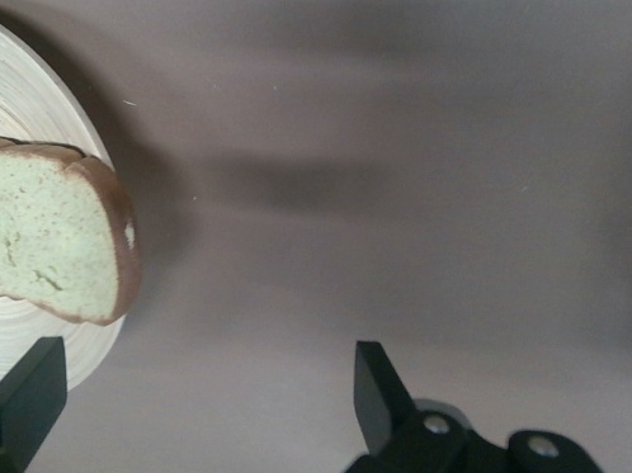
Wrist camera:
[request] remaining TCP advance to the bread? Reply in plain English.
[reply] 0.146 meters more.
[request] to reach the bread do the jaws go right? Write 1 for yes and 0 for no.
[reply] 0
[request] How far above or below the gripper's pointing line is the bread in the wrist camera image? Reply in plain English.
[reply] You need 0.023 meters up.
